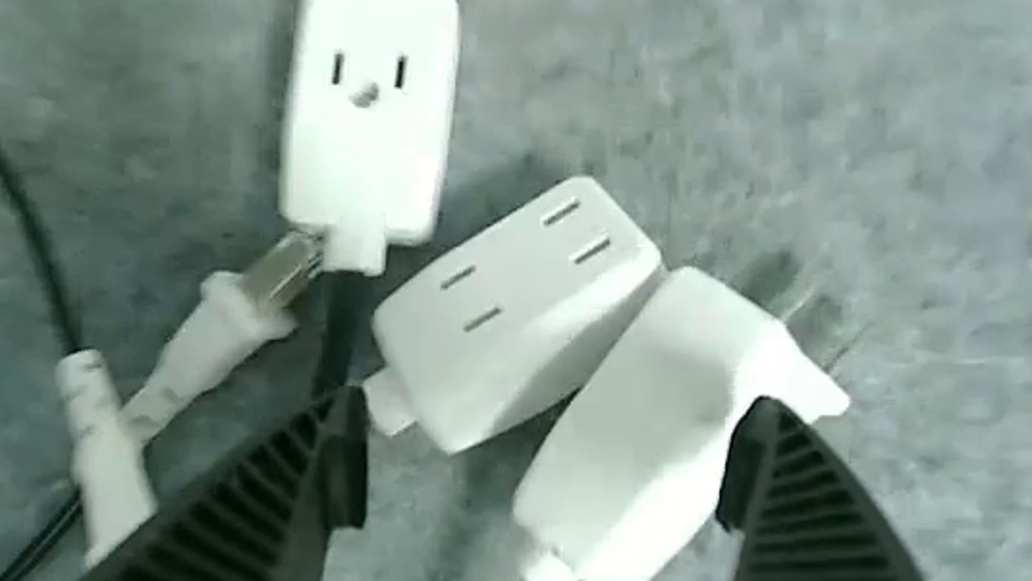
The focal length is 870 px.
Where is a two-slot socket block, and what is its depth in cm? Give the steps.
Location: (494, 311)
Endpoints: (395, 394), (644, 236)
Apparent size = sqrt((644 - 395)**2 + (394 - 236)**2) = 295 px
Real size ~ 5.2 cm
Distance from the camera = focal length * real size / apparent size = 870 * 5.2 / 295 = 15.3 cm
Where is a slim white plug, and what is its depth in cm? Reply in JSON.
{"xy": [234, 325], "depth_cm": 15.9}
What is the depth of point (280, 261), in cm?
16.4
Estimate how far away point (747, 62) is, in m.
0.179
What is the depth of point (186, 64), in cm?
19.0
